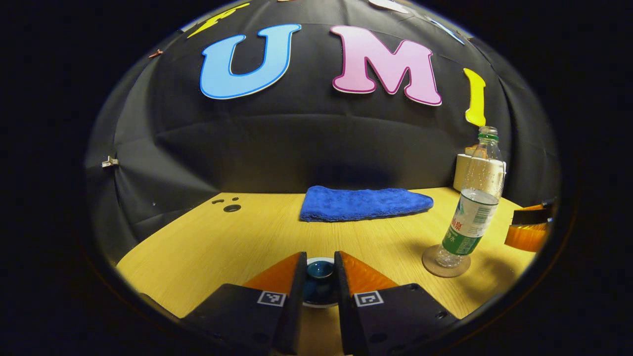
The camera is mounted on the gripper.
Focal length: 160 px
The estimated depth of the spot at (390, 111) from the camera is 35.4 cm.
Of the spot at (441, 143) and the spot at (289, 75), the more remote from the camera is the spot at (441, 143).
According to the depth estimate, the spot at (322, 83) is 33.0 cm from the camera.
